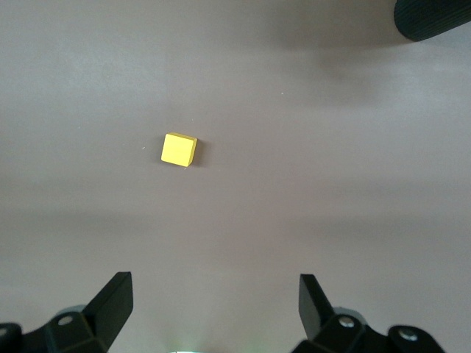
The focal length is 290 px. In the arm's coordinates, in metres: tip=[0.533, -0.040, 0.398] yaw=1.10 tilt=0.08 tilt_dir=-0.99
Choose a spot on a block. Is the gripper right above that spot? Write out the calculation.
Block: pixel (179, 149)
Where the gripper would land: (238, 169)
Error right in the picture ≈ -0.101 m
Error up in the picture ≈ 0.045 m
Picture right, in the arm's axes = (cos(yaw), sin(yaw)) = (cos(1.10), sin(1.10)) = (0.454, 0.891)
Picture up, in the arm's axes = (-sin(yaw), cos(yaw)) = (-0.891, 0.454)
Move = error right × picture right + error up × picture up = -0.101 × (0.454, 0.891) + 0.045 × (-0.891, 0.454) = (-0.086, -0.070) m
Target = tip + move = (0.533, -0.040) + (-0.086, -0.070) = (0.447, -0.110) m
Distance to move = √((-0.086)² + (-0.070)²) = 0.111 m
Lined up (within 0.02 m)? 0.111 ≥ 0.02, so no
